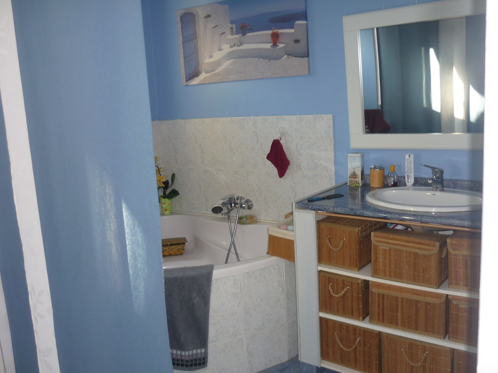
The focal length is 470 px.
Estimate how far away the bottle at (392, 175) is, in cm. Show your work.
Edges: (391, 164), (392, 186)
Physical size ≈ 11.4 cm
Apparent size = √((392 - 391)² + (186 - 164)²) = 22 px
Distance = focal length × physical size / apparent size = 470 × 11.4 / 22 = 243.5 cm
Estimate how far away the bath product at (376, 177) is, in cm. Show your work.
Edges: (374, 164), (374, 187)
Physical size ≈ 11.9 cm
Apparent size = 187 - 164 = 23 px
Distance = focal length × physical size / apparent size = 470 × 11.9 / 23 = 243.2 cm
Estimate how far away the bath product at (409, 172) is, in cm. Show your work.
Edges: (409, 153), (409, 186)
Physical size ≈ 15.9 cm
Apparent size = 186 - 153 = 33 px
Distance = focal length × physical size / apparent size = 470 × 15.9 / 33 = 226.5 cm
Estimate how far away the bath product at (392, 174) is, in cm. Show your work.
Edges: (391, 164), (392, 186)
Physical size ≈ 11.4 cm
Apparent size = √((392 - 391)² + (186 - 164)²) = 22 px
Distance = focal length × physical size / apparent size = 470 × 11.4 / 22 = 243.5 cm
